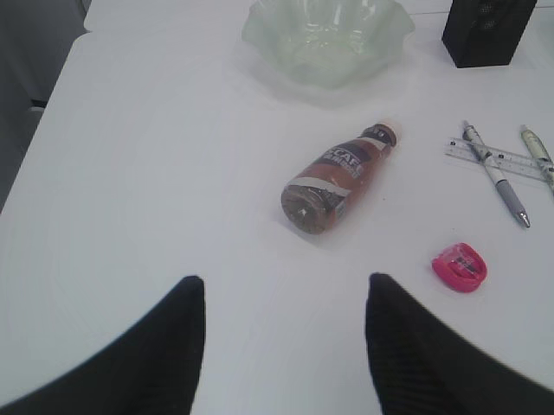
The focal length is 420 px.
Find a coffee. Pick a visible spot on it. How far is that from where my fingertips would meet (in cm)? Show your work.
Where the fingertips would meet: at (286, 305), depth ≈ 12.0 cm
Coffee: at (338, 180), depth ≈ 38.4 cm
Forward = object depth - fingertip depth = 38.4 - 12.0 = 26.4 cm
Right of the fingertips ≈ 5.2 cm
Down from the fingertips ≈ -4.4 cm
Straight-line distance = √(forward² + right² + down²) = √(26.4² + 5.2² + (-4.4)²) = 27.3 cm
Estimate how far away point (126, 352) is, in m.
0.080
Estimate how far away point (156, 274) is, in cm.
39.6
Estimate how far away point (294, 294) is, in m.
0.379
